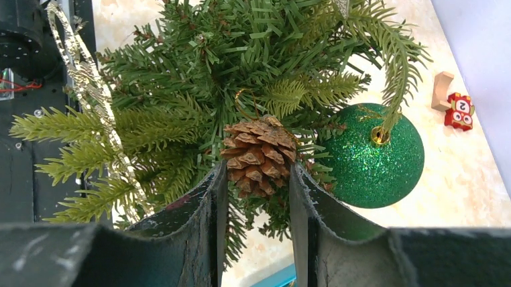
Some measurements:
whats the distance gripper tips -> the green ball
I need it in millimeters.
Distance is 82 millimetres.
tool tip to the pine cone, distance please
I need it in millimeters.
It measures 20 millimetres.
